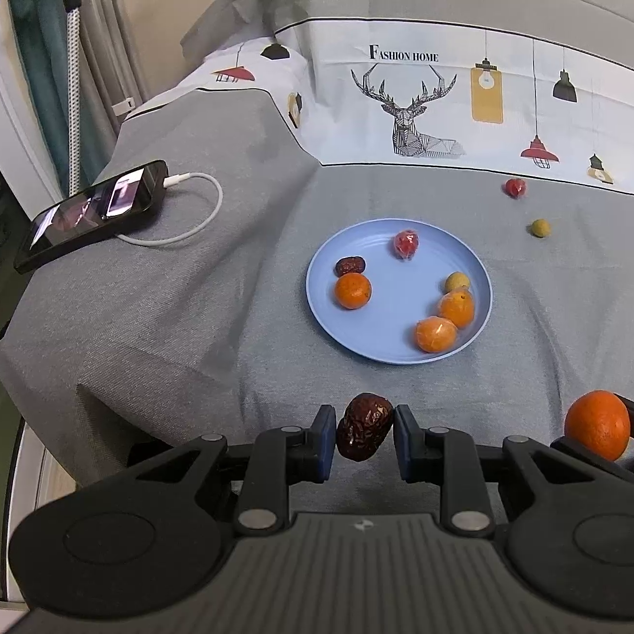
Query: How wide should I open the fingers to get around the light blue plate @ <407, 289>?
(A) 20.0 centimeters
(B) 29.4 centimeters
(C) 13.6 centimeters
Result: (A) 20.0 centimeters
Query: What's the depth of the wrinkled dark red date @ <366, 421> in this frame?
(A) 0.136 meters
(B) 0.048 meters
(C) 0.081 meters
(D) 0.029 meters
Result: (A) 0.136 meters
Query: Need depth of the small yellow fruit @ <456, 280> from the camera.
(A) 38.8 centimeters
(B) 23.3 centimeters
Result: (A) 38.8 centimeters
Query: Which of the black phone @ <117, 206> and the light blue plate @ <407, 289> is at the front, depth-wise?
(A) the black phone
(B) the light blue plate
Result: (A) the black phone
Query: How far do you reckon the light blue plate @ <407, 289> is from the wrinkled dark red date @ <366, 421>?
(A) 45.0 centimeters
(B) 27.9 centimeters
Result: (B) 27.9 centimeters
